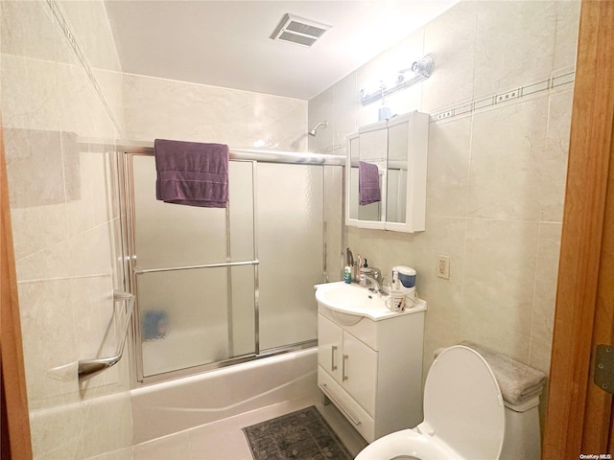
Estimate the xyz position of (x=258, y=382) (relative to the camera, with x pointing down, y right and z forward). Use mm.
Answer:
(1145, -363, 2105)

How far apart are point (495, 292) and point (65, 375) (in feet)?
5.09

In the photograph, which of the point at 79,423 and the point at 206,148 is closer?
the point at 79,423

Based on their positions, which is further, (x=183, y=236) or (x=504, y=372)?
(x=183, y=236)

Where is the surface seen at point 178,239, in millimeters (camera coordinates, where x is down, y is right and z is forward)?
(66, -926, 2035)

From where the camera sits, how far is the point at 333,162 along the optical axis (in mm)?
2295

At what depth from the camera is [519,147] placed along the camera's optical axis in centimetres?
118

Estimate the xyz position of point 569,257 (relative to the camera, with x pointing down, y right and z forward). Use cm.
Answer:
(7, 64, 69)

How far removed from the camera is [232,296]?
2.25m

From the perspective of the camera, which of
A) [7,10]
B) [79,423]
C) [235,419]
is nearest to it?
[7,10]

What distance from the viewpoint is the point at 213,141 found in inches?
101

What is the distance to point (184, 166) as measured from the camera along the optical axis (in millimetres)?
1737

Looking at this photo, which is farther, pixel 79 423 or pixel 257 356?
pixel 257 356

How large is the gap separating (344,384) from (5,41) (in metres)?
1.93

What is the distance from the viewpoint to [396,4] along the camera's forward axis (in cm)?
144

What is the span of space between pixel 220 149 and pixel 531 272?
1.78 metres

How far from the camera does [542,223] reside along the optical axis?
1.12 meters

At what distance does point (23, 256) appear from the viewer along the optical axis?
18.1 inches

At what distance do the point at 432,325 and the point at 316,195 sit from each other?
1373mm

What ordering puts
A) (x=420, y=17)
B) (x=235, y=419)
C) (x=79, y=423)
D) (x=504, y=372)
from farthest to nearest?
(x=235, y=419), (x=420, y=17), (x=504, y=372), (x=79, y=423)

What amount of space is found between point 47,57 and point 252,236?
1695 mm

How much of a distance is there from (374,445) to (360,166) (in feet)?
5.28

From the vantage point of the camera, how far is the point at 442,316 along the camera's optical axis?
5.06 feet
